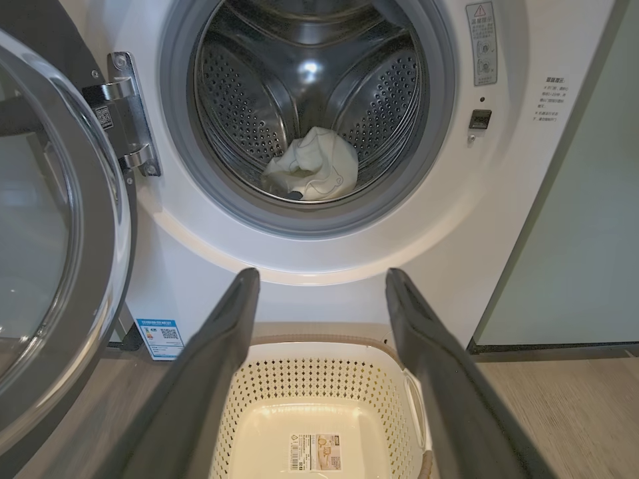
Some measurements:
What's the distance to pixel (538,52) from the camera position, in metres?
0.315 m
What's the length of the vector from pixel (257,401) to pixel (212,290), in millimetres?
222 mm
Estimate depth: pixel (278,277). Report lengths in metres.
0.515 m
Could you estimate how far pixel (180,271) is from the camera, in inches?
19.7 in
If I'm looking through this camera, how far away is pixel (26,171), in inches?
10.2 in
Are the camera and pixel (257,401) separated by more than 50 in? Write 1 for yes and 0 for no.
0
